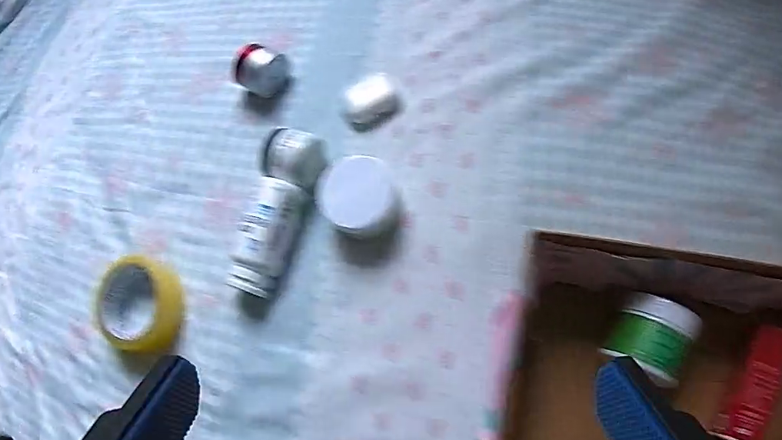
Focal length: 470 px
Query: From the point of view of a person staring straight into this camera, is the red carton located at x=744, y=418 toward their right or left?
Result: left
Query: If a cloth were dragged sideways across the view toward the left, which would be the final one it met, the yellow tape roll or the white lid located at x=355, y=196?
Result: the yellow tape roll
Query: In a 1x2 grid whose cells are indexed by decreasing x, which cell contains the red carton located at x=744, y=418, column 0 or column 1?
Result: column 0
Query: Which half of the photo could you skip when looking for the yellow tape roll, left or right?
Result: right
